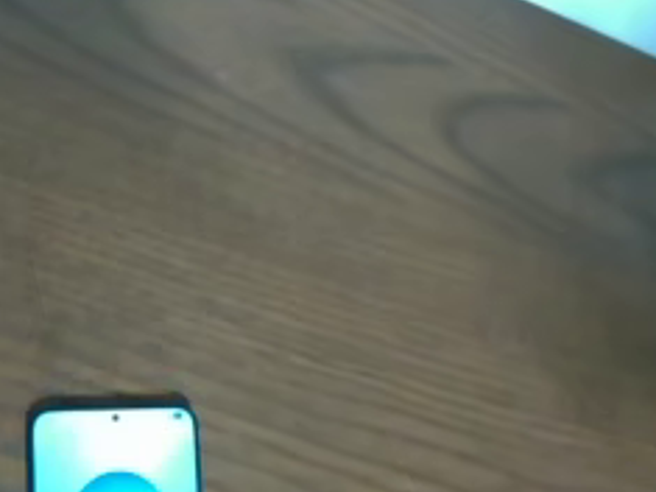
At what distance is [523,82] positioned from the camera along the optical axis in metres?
0.570

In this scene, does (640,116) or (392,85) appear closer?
(392,85)

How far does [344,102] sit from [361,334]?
0.416 ft

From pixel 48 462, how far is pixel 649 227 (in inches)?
15.74

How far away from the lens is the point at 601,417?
52.8cm

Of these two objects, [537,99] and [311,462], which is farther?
[537,99]

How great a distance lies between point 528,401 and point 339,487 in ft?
0.426

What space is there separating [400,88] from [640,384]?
222mm

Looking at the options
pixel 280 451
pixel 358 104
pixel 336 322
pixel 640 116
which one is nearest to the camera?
pixel 280 451

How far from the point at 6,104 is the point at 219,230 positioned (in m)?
0.115

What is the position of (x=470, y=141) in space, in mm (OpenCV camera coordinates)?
(79, -59, 536)

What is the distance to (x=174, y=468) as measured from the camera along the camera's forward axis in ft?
1.263

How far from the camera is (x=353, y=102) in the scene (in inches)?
19.70

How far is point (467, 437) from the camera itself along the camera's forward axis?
0.479m

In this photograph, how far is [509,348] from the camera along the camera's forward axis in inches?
20.04

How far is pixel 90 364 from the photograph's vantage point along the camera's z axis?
388 mm

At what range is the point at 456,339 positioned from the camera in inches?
19.37

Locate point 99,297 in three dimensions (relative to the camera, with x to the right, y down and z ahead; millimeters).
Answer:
(-103, 23, 398)

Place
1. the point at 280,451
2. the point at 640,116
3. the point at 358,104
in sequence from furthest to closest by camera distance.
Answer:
the point at 640,116 > the point at 358,104 > the point at 280,451

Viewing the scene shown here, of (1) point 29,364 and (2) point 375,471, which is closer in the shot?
(1) point 29,364

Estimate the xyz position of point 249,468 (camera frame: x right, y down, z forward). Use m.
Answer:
(-0.037, 0.102, 0.412)

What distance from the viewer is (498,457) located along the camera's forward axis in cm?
48.5

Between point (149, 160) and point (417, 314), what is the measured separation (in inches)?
6.35
